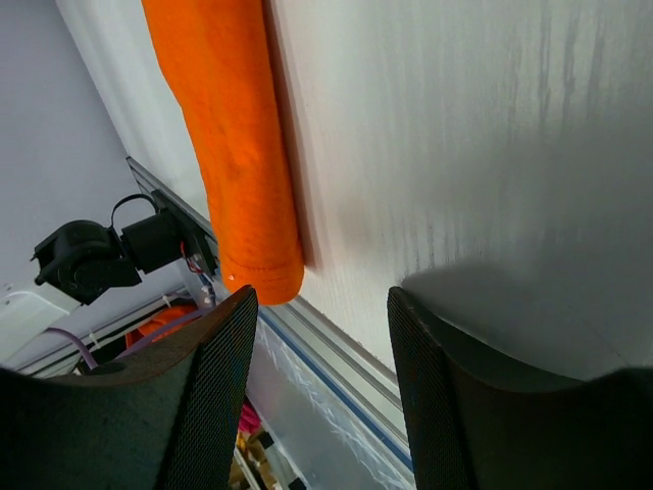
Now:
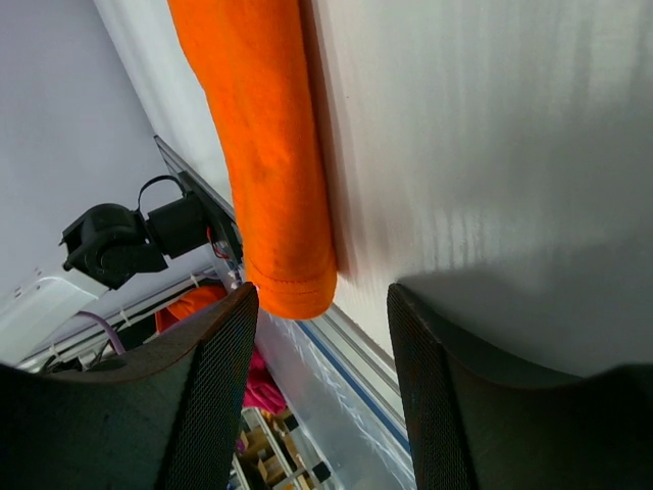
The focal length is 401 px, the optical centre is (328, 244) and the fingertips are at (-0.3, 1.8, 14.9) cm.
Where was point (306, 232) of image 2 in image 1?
[275, 223]
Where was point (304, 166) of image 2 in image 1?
[273, 164]
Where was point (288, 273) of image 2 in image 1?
[259, 260]
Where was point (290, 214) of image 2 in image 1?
[261, 206]
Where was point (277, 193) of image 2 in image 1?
[249, 188]
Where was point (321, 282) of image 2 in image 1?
[290, 269]
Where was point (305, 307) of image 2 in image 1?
[275, 293]
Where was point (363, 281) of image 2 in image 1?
[327, 271]
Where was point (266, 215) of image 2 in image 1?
[240, 209]
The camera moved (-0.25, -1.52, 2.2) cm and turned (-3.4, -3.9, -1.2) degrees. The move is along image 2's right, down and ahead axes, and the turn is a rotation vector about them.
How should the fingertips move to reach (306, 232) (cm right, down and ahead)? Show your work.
In image 1: (275, 223)
Lens distortion: small
With the camera's turn undone = (275, 223) rotated by (3.4, 3.9, 1.2) degrees = (303, 198)
Disparity in y = 198 − 232 = -34 px
Pixels from centre = 198 − 244 = -46 px
Depth = (focal length × move down − pixels from centre × move ahead) ÷ disparity = (401 × (-1.52) − (-46) × 2.2) ÷ (-34) = (-609.52 − (-101.2)) ÷ (-34) = -508.32 ÷ (-34) = 15.0 cm
Right of the camera = (x − centre x) × depth ÷ focal length = (306 − 328) × 15.0 ÷ 401 = -0.8 cm
Down from the camera = (y − centre y) × depth ÷ focal length = (232 − 244) × 15.0 ÷ 401 = -0.4 cm
From the fingertips = (right, down, depth) − fingertips = (-0.8, -0.4, 15.0) − (-0.3, 1.8, 14.9) = (-0.5, -2.2, 0.1) cm
Would the fingertips close on that exact spot? no
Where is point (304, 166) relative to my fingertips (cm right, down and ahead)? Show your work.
In image 1: (273, 164)
Lens distortion: small
With the camera's turn undone = (273, 164) rotated by (3.4, 3.9, 1.2) degrees = (302, 139)
Disparity in y = 139 − 166 = -27 px
Pixels from centre = 139 − 244 = -105 px
Depth = (focal length × move down − pixels from centre × move ahead) ÷ disparity = (401 × (-1.52) − (-105) × 2.2) ÷ (-27) = (-609.52 − (-231)) ÷ (-27) = -378.52 ÷ (-27) = 14.0 cm
Right of the camera = (x − centre x) × depth ÷ focal length = (304 − 328) × 14.0 ÷ 401 = -0.8 cm
Down from the camera = (y − centre y) × depth ÷ focal length = (166 − 244) × 14.0 ÷ 401 = -2.7 cm
From the fingertips = (right, down, depth) − fingertips = (-0.8, -2.7, 14.0) − (-0.3, 1.8, 14.9) = (-0.5, -4.5, -0.9) cm
Would the fingertips close on that exact spot? no
